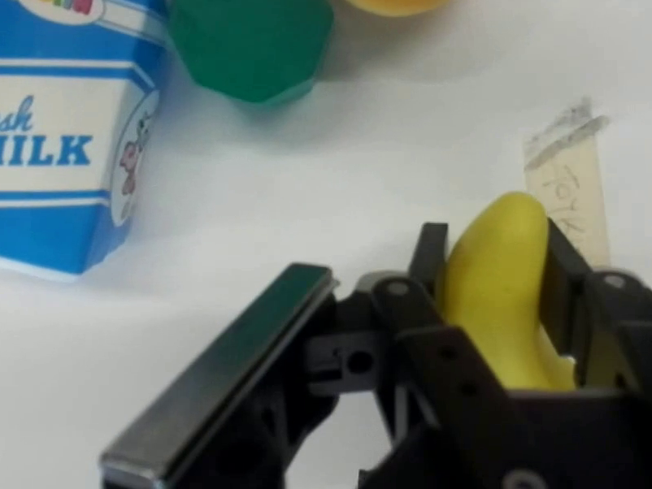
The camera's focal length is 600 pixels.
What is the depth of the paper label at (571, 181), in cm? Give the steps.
Actual size ≈ 2.5 cm
Edge pixels: (525, 183), (601, 181)
Apparent size = sqrt((601 - 525)^2 + (183 - 181)^2) = 76 px
Depth = focal length * actual size / apparent size = 600 * 2.5 / 76 = 19.7 cm
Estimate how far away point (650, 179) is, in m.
0.199
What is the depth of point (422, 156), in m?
0.191
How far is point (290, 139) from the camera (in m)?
0.187
